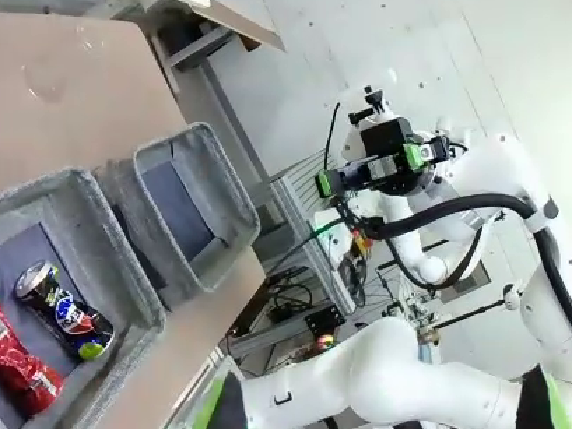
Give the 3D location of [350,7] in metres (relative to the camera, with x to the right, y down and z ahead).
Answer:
(0.410, -1.437, 3.293)

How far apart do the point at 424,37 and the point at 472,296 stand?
5.950 ft

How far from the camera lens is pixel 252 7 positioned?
260.6 cm

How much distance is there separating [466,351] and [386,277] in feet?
5.094

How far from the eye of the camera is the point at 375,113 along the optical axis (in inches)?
23.95

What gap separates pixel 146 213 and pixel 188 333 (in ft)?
0.658

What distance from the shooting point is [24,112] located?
0.601 metres

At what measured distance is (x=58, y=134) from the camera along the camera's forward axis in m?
0.649

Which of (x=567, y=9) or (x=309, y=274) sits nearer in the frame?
(x=309, y=274)

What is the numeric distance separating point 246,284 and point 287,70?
109.55 inches

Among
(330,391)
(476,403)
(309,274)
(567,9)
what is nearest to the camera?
(476,403)

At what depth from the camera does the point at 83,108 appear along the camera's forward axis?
0.720 m

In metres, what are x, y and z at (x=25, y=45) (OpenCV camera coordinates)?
(-0.381, -0.247, 0.642)

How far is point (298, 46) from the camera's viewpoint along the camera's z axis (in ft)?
11.269

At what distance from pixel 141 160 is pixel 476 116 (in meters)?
2.981

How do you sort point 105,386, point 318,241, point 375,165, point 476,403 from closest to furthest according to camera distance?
point 105,386
point 375,165
point 476,403
point 318,241

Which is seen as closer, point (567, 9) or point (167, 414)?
point (167, 414)

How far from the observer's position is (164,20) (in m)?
3.251

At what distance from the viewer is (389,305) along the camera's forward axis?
2.427 meters

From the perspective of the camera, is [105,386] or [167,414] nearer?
[105,386]

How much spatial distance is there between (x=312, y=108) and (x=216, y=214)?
2707 millimetres

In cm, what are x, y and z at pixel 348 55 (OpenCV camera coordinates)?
(41.3, -110.7, 337.5)

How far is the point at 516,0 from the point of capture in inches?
118.98
